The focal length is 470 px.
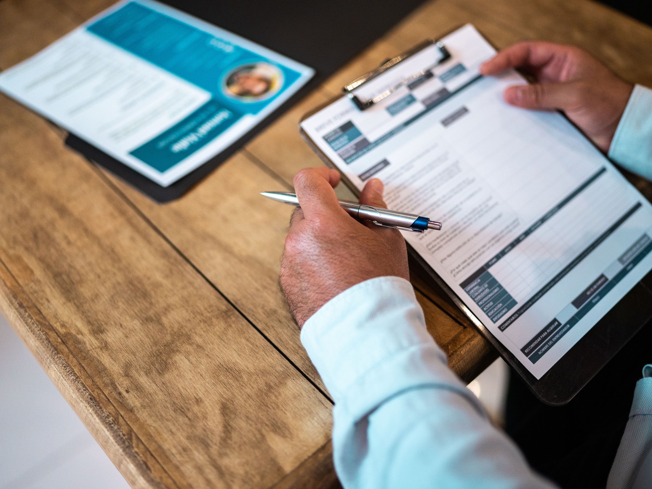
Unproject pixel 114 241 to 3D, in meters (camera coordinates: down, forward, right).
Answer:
(0.00, 0.62, -0.28)

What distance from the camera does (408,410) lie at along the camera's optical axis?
389 mm

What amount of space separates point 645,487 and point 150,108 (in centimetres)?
81

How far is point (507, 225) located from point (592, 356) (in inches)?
6.9

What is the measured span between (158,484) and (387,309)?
0.86 ft

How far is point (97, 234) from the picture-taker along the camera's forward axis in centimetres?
63

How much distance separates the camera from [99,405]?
48cm

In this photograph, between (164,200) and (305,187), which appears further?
(164,200)

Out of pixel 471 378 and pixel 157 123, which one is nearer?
pixel 471 378

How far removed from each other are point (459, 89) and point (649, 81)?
34cm

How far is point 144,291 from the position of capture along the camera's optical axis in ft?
1.88

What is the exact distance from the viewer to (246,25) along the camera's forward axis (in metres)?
0.89

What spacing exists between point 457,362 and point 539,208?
0.24 metres

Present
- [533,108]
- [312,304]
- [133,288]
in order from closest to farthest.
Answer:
[312,304], [133,288], [533,108]

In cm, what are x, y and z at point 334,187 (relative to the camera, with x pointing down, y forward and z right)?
(-7, 59, 1)

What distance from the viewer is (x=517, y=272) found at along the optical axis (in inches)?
22.1

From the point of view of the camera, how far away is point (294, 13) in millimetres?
906

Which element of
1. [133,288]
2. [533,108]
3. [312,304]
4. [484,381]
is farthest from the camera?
[484,381]

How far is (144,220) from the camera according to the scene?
2.12 ft

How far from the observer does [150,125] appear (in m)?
0.74

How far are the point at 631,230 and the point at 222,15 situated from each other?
0.79 m

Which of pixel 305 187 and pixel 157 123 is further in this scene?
pixel 157 123

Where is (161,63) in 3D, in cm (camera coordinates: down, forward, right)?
(-32, 83, -29)
